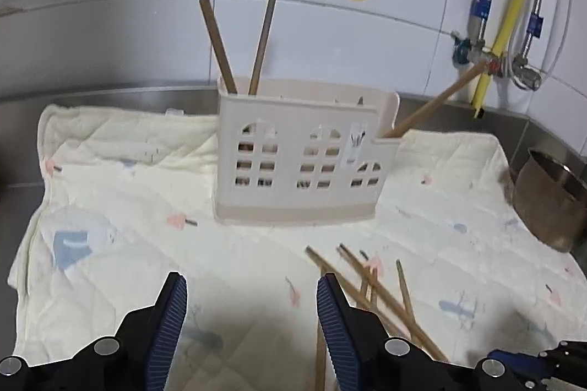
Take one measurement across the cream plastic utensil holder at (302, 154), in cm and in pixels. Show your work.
Actual size ≈ 15.3 cm
Opposite edges: (306, 222), (310, 81)
Size in the image = √((310 − 306)² + (222 − 81)²) = 141 px
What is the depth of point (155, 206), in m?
0.365
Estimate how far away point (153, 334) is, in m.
0.082
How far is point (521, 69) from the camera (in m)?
0.416
